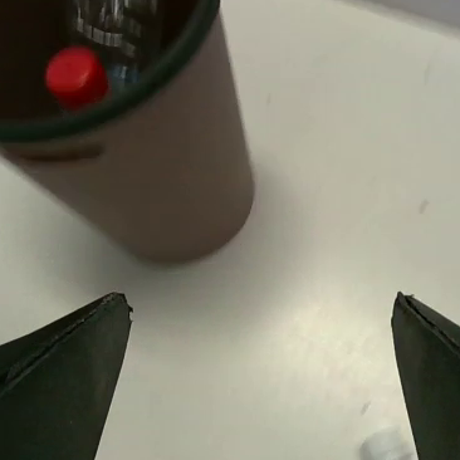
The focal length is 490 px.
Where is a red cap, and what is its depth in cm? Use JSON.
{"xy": [74, 73], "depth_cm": 28.0}
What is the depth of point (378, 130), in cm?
51.6
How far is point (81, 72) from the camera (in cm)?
28.0
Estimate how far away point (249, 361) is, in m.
0.439
